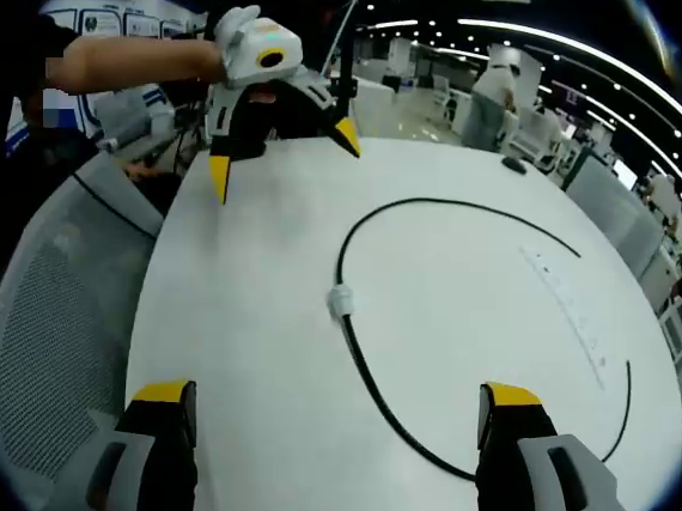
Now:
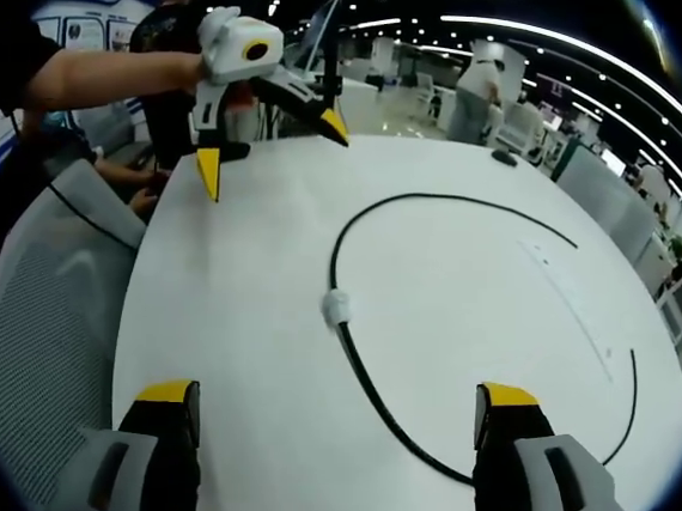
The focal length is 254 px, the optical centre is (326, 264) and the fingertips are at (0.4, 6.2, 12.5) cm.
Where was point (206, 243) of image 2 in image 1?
[218, 241]
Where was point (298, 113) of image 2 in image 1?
[314, 118]
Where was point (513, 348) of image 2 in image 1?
[508, 351]
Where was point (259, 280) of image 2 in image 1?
[269, 275]
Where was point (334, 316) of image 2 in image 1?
[338, 310]
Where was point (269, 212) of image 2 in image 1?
[281, 210]
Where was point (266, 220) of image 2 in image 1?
[277, 218]
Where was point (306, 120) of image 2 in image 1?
[322, 126]
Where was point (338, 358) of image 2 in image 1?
[340, 350]
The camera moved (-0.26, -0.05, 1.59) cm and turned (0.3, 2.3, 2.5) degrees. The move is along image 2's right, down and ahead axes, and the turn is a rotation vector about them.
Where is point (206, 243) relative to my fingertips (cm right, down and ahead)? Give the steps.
In image 1: (218, 241)
Lens distortion: small
With the camera's turn undone = (218, 241) rotated by (-0.3, -2.3, -2.5) degrees = (205, 247)
Shift in y = 247 - 243 = 4 px, too small to triangulate
Estimated depth ≈ 29.2 cm
Right of the camera ≈ -15.1 cm
Down from the camera ≈ -2.6 cm
Offset = (right, down, depth) - fingertips = (-15.1, -2.6, 29.2) - (0.4, 6.2, 12.5) = (-15.5, -8.8, 16.7) cm
Between the fingers? no
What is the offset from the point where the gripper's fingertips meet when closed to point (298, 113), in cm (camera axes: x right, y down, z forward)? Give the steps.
In image 1: (314, 118)
Lens distortion: too large to triangulate
Estimated depth ≈ 24.8 cm
Right of the camera ≈ -3.2 cm
Down from the camera ≈ -17.0 cm
Offset = (right, down, depth) - fingertips = (-3.2, -17.0, 24.8) - (0.4, 6.2, 12.5) = (-3.6, -23.2, 12.3) cm
Between the fingers? no
